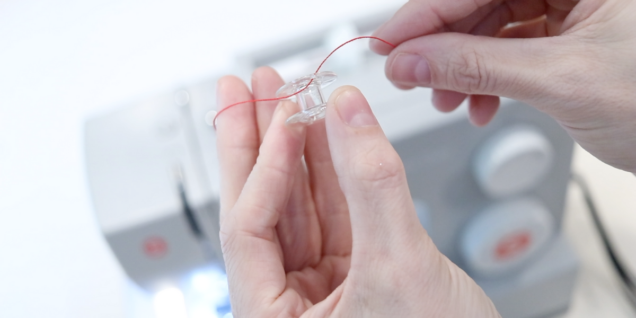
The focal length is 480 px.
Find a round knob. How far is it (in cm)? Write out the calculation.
Location: (505, 236)
Edges: (465, 259), (548, 211)
Size in pixels = sqrt((548 - 465)^2 + (259 - 211)^2) = 96 px
Actual size ≈ 4.6 cm
Distance = focal length * actual size / size in pixels = 480 * 4.6 / 96 = 23.0 cm
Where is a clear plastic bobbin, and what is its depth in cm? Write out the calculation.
Location: (308, 96)
Edges: (293, 124), (321, 72)
Size in pixels = sqrt((321 - 293)^2 + (124 - 72)^2) = 59 px
Actual size ≈ 1.9 cm
Distance = focal length * actual size / size in pixels = 480 * 1.9 / 59 = 15.5 cm
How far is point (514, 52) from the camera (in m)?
0.15
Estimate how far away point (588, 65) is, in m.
0.14
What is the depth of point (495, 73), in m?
0.15
